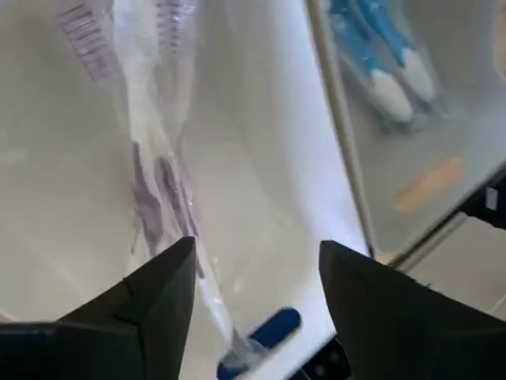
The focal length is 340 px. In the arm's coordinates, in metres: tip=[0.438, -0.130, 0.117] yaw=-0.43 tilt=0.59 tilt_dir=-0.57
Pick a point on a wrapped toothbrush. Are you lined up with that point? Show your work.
Wrapped toothbrush: at (163, 181)
Spot straight below the gripper: (151, 170)
Offset right in the image ≈ 0.006 m
Offset up in the image ≈ -0.007 m
Image right, in the arm's axes = (cos(yaw), sin(yaw)) = (cos(-0.43), sin(-0.43)) = (0.909, -0.417)
Image up, in the arm's axes = (-sin(yaw), cos(yaw)) = (0.417, 0.909)
Move = offset right · image right + offset up · image up = 0.006 · (0.909, -0.417) + (-0.007) · (0.417, 0.909) = (0.003, -0.009) m
New position = tip + move = (0.438, -0.130) + (0.003, -0.009) = (0.441, -0.139) m
Distance to move = √(0.003² + (-0.009)²) = 0.009 m
Lined up (within 0.02 m)? 0.009 < 0.02, so yes
